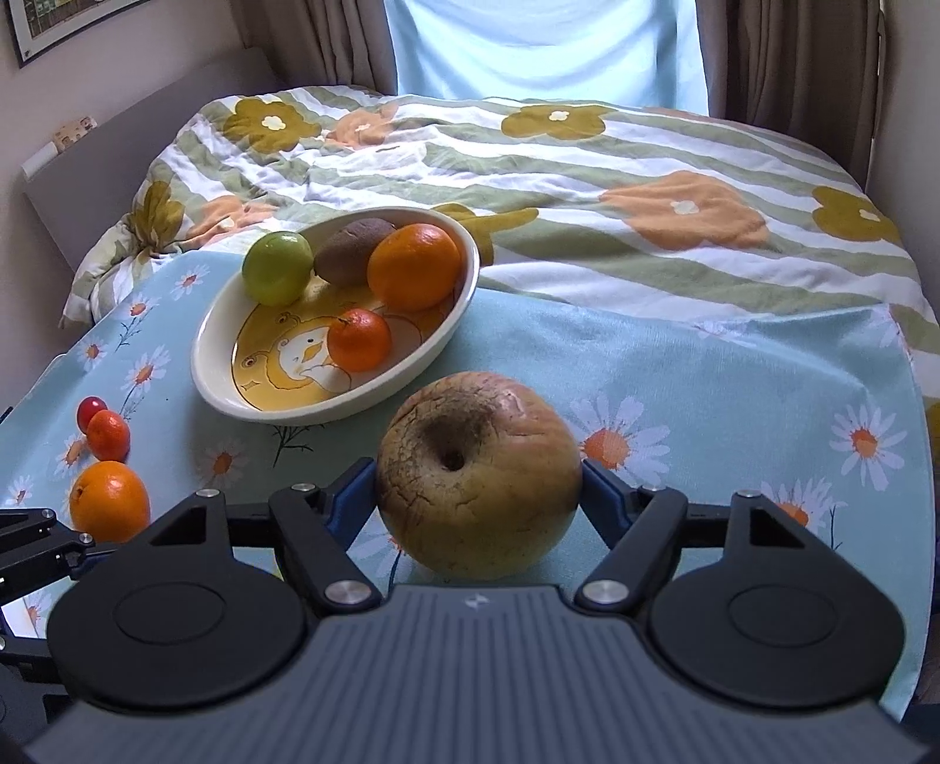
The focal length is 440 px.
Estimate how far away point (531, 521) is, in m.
0.109
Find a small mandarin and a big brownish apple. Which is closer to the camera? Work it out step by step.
Small mandarin: pixel (358, 339), depth ≈ 22.8 cm
Big brownish apple: pixel (476, 470), depth ≈ 11.1 cm
Depths: 11.1 < 22.8
Closer to the camera: big brownish apple
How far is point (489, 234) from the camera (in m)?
0.607
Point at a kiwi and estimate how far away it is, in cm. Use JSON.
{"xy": [352, 250], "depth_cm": 27.8}
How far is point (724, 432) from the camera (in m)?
0.188
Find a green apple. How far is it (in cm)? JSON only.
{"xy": [277, 268], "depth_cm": 27.2}
